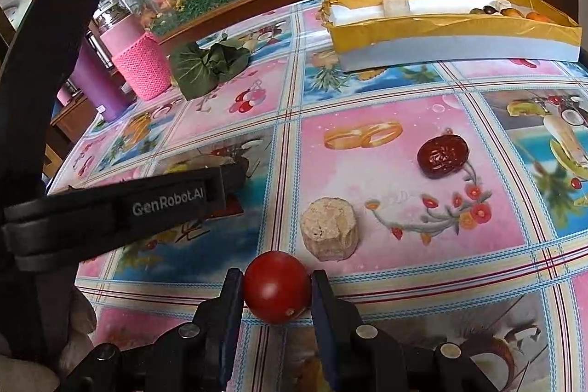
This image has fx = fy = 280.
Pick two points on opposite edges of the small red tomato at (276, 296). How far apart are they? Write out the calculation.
True span ≈ 3.1 cm
Edges: (276, 250), (276, 324)
Span in pixels = 324 - 250 = 74 px
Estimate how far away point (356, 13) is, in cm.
30.9
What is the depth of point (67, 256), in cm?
5.7
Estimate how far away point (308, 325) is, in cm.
11.9
